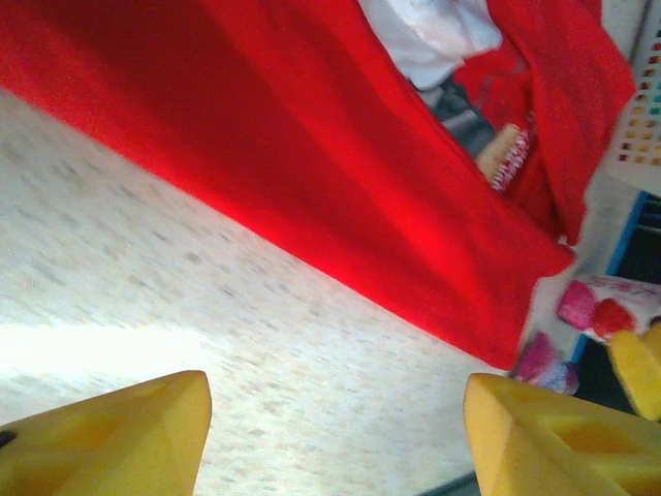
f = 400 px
Q1. The gripper should point straight at the red t-shirt at pixel (311, 155). How far must it move in each in-plane direction in centimetres? Roughly is fine. Answer in a sentence.
A1. You'd go 1 cm to the left and 3 cm up.

Q2. what is distance of the red t-shirt at pixel (311, 155) to the camera
Measure in centimetres. Roughly is fine. Tell me briefly.
A2. 18 cm, roughly.

